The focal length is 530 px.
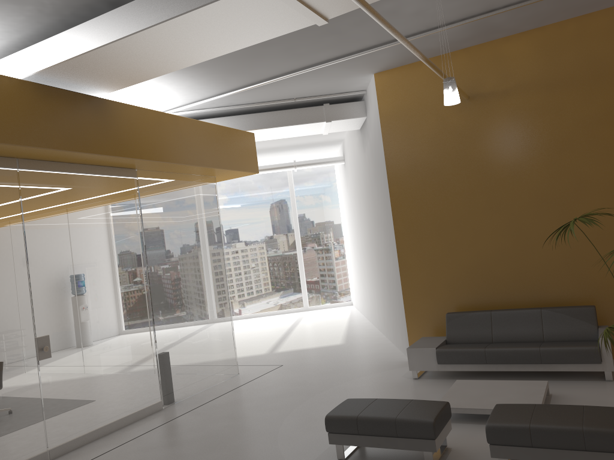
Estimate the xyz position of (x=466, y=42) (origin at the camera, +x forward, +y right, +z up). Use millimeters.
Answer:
(7420, 2230, 2623)

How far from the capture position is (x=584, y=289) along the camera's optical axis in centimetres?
702

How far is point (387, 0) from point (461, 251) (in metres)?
3.70

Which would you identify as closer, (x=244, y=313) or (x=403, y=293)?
(x=403, y=293)

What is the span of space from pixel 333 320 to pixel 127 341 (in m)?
7.45

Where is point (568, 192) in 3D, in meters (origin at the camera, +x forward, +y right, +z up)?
(7.08, 3.48, 0.50)

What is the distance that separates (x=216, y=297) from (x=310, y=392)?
7.52 feet

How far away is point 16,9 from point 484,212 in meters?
6.16

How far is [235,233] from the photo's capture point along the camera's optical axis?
1625cm

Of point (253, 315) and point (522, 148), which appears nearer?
point (522, 148)

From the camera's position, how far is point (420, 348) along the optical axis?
7.04 metres

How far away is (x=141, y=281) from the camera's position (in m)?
7.14

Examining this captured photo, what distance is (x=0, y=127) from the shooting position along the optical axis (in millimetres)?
5146

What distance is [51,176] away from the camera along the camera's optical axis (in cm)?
615

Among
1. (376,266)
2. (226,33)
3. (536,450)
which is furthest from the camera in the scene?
(376,266)

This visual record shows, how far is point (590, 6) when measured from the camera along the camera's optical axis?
6.68m

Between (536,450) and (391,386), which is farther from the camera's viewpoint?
(391,386)

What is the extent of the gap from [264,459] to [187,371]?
118 inches

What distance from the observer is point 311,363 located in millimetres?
8833

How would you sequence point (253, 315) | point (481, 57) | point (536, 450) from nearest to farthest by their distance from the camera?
point (536, 450) → point (481, 57) → point (253, 315)

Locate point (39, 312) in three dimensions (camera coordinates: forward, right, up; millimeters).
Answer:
(5808, -2918, -901)

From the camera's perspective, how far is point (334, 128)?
10.1m

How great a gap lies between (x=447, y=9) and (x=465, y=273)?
3.62 meters
